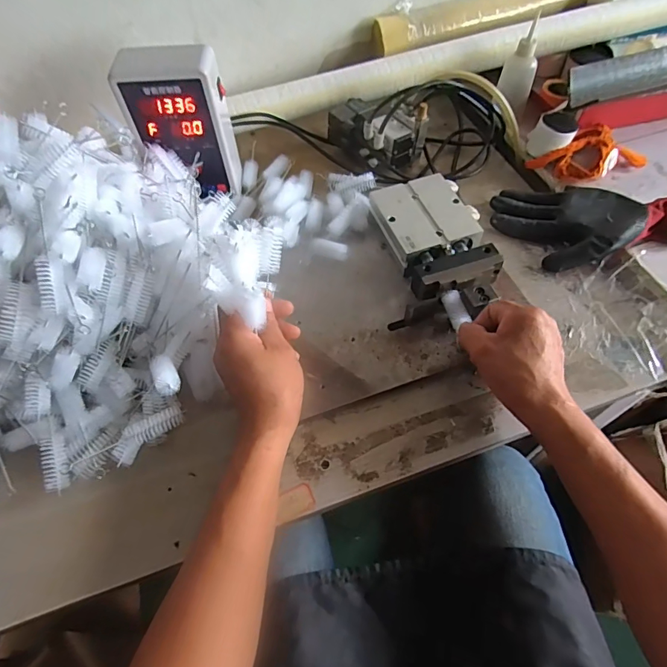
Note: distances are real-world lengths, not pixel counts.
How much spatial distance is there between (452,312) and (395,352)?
0.245 ft

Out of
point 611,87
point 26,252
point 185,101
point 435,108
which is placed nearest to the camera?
point 26,252

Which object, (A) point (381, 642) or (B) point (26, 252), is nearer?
(B) point (26, 252)

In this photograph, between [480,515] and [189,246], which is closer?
[189,246]

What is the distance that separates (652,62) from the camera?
58.6 cm

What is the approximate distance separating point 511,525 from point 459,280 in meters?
0.286

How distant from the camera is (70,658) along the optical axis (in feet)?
1.815

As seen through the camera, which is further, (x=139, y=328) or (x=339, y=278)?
(x=339, y=278)

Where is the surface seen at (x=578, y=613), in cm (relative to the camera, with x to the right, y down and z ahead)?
(25.1, 28.7, 45.4)

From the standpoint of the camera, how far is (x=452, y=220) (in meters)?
0.520

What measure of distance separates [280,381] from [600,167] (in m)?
0.510

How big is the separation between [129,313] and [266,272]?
141mm

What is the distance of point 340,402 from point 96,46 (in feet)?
1.925

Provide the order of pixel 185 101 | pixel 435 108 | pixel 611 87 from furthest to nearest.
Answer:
pixel 435 108, pixel 611 87, pixel 185 101

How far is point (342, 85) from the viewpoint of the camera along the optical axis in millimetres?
651

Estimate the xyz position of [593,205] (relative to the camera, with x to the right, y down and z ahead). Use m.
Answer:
(0.320, -0.157, 0.545)

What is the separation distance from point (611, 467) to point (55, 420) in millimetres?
477

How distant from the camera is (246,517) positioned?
1.151ft

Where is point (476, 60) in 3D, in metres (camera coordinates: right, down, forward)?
(0.211, -0.404, 0.654)

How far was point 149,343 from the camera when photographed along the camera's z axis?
440 millimetres

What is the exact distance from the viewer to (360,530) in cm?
105.7

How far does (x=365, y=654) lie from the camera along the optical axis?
469mm

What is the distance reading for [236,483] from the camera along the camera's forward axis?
0.354 metres
